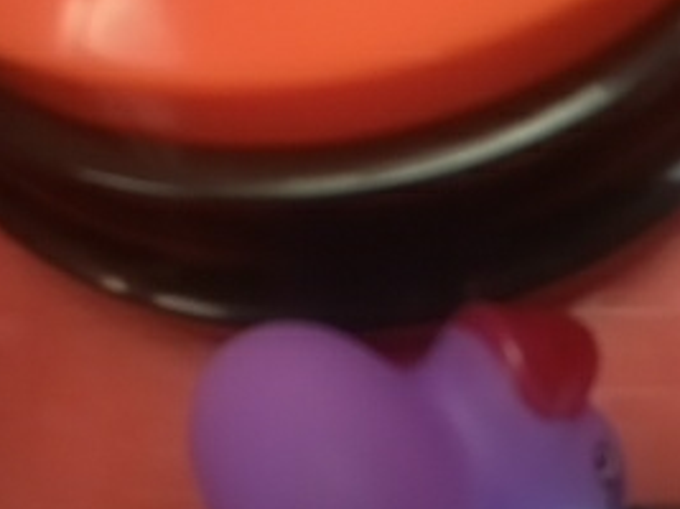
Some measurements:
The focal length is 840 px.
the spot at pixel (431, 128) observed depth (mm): 50
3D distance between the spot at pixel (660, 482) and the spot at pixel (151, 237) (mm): 45
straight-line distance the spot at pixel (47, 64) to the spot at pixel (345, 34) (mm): 16
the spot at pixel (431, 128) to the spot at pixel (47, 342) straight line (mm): 45
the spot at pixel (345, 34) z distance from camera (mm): 45
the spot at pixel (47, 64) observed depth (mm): 48
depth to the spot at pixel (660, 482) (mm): 66
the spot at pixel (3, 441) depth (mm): 77
